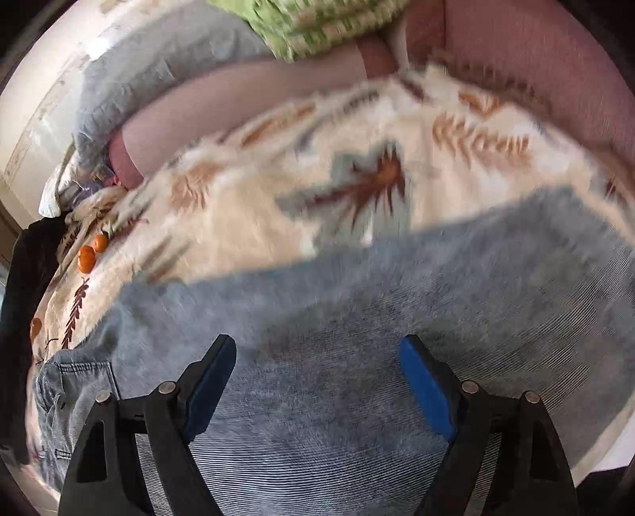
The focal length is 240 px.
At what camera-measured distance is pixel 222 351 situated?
90 millimetres

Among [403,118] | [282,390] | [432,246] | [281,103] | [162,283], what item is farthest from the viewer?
[281,103]

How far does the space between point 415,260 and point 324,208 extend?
0.310 ft

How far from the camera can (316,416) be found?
3.67 inches

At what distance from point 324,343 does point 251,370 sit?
0.040 metres

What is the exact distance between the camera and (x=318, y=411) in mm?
94

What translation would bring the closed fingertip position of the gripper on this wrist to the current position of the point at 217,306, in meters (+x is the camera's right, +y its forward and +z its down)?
(-0.063, 0.014, -0.014)

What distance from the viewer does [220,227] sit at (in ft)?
0.694

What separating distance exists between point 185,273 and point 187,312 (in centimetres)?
6.5

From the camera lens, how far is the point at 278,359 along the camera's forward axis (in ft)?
0.373

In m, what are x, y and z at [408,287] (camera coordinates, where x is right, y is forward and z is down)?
(0.049, 0.123, 0.008)

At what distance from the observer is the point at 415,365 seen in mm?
85

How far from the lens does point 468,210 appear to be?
0.499ft

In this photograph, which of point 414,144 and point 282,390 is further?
point 414,144

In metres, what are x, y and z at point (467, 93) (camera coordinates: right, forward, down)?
(0.277, 0.290, -0.329)

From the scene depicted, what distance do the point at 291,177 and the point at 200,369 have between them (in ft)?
0.667

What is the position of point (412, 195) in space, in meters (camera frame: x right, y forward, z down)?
(0.076, 0.174, -0.060)

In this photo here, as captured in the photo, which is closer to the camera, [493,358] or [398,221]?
[493,358]

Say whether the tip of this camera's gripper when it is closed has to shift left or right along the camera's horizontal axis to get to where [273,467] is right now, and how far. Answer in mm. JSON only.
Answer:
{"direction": "left", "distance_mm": 19}

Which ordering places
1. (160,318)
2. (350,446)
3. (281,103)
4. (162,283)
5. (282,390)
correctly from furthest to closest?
(281,103) > (162,283) > (160,318) > (282,390) > (350,446)

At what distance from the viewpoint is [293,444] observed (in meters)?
0.087

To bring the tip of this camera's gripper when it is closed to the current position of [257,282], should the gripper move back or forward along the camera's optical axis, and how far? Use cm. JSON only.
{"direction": "forward", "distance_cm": 2.0}

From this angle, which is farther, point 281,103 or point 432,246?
point 281,103

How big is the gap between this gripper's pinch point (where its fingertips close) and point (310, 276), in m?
0.036

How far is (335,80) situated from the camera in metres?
0.436

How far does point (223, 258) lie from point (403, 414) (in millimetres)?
174

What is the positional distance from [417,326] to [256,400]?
0.086m
